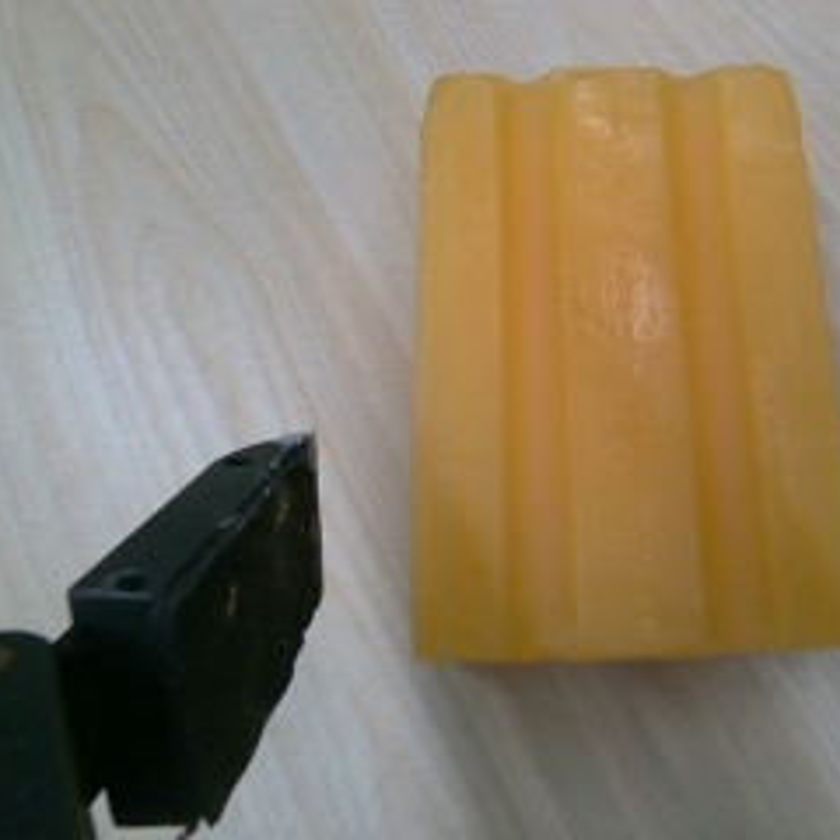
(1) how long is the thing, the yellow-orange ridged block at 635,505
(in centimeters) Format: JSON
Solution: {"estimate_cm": 10.6}
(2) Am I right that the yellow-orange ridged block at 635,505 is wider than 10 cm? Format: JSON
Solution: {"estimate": false}
